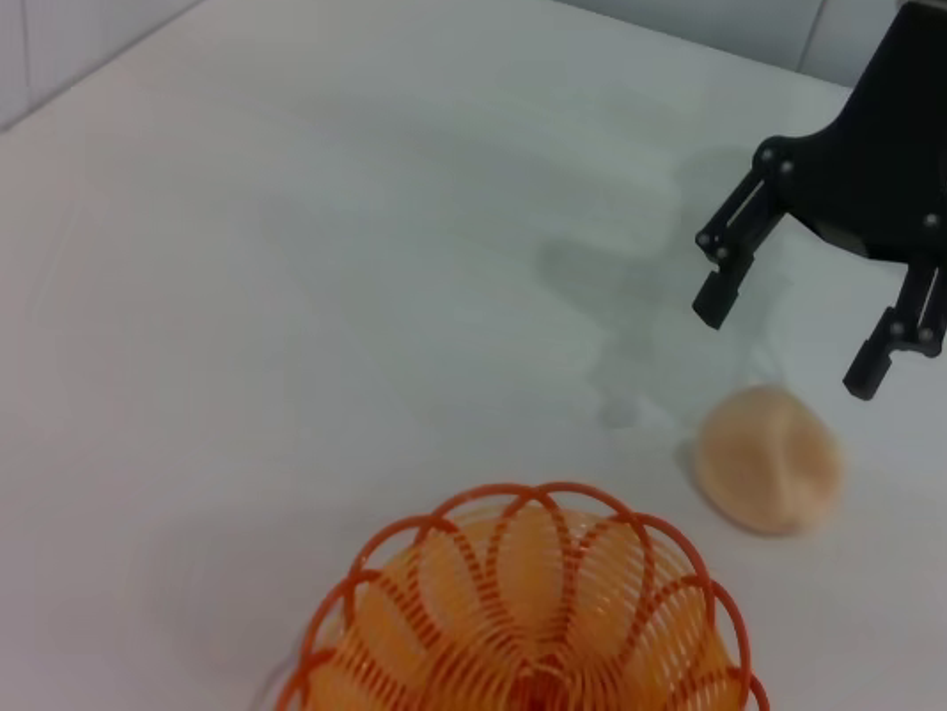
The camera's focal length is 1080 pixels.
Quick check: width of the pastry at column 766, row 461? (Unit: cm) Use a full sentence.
The breadth of the pastry at column 766, row 461 is about 6.3 cm.
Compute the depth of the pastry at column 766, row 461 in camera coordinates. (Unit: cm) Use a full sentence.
The estimated depth of the pastry at column 766, row 461 from the camera is 44.3 cm.
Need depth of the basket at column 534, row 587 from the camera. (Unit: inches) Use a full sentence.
The basket at column 534, row 587 appears at a camera distance of 15.0 in.
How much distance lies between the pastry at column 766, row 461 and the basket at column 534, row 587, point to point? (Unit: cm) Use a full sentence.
The pastry at column 766, row 461 and the basket at column 534, row 587 sit about 11.8 cm from each other.
